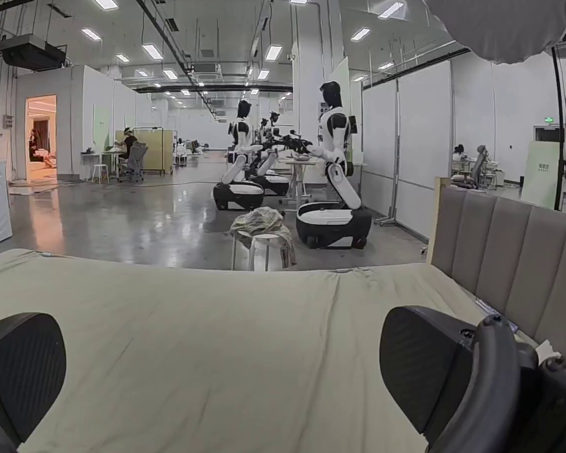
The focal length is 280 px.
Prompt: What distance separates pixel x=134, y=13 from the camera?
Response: Approximately 5.61 m.

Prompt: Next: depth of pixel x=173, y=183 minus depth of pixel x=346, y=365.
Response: Approximately 5.79 m.

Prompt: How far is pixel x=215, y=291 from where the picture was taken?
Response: Approximately 0.94 m.

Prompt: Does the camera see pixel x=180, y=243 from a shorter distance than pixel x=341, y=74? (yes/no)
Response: Yes.

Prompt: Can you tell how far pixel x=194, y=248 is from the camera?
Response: Approximately 2.68 m.

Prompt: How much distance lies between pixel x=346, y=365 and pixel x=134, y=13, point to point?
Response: Approximately 9.02 m.

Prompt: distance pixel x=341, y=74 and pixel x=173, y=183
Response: Approximately 4.69 m.

